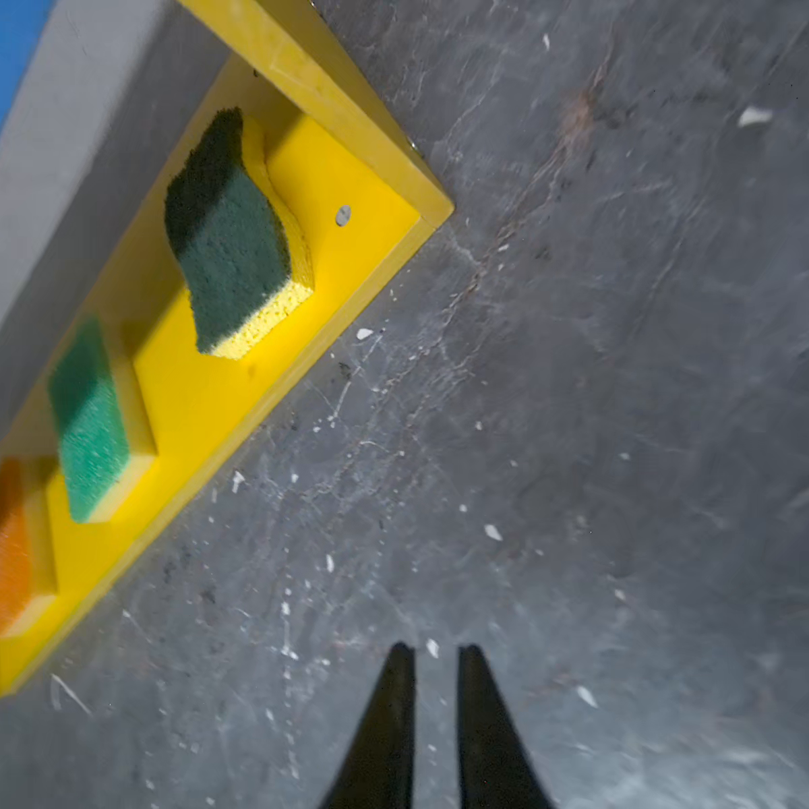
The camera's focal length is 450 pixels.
the bright green sponge near <102, 425> side relative to gripper (left/right) = left
required lateral move for the orange sponge near <16, 568> = left
the orange sponge near <16, 568> distance from lens = 33 cm
